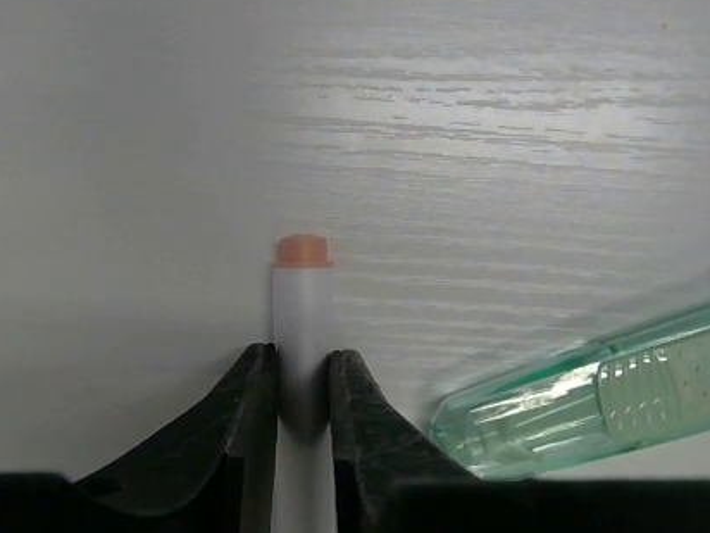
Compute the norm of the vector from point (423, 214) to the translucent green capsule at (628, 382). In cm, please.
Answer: Straight line: 5.6 centimeters.
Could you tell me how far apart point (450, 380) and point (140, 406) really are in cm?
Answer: My estimate is 6.9 centimeters.
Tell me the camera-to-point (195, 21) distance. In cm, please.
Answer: Estimated at 14.6 centimeters.
